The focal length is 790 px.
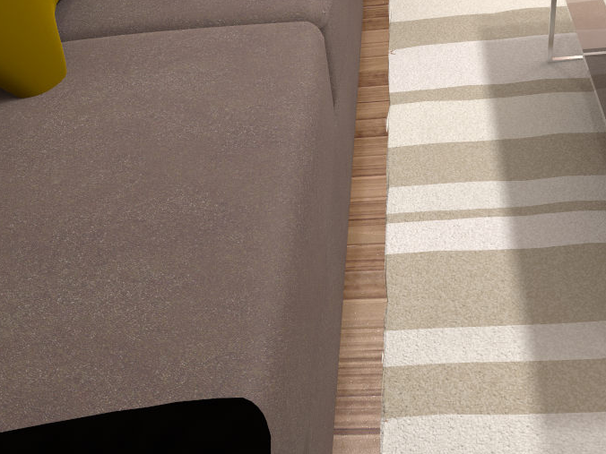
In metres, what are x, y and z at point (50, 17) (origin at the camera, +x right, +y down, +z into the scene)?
(-0.46, -0.38, 1.47)

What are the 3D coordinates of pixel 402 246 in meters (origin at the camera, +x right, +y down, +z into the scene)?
(0.23, 0.04, 1.80)

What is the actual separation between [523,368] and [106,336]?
0.87 m

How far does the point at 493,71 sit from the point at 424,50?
25 cm

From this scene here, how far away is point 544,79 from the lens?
2.23 meters

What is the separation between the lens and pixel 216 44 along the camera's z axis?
147 centimetres

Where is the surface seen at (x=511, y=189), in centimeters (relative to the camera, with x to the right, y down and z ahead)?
(50, -9, 190)

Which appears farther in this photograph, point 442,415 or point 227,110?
point 442,415

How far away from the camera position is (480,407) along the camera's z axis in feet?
4.75

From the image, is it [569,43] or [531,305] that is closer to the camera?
[531,305]

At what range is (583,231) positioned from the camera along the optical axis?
1749 mm

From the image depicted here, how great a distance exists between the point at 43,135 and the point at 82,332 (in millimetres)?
444

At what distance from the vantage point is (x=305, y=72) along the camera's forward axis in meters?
1.37

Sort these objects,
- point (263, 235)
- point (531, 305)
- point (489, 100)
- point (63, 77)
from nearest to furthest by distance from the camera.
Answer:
1. point (263, 235)
2. point (63, 77)
3. point (531, 305)
4. point (489, 100)

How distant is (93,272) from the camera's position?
3.35 feet

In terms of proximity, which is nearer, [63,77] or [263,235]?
[263,235]

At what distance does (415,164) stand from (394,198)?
0.14 metres

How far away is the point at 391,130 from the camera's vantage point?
85.0 inches

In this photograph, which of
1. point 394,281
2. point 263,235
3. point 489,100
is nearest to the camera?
point 263,235

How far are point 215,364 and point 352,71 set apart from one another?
1335mm

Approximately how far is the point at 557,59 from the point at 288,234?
4.94 ft

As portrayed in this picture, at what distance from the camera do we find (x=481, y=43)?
242 centimetres

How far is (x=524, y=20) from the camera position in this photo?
2491 millimetres
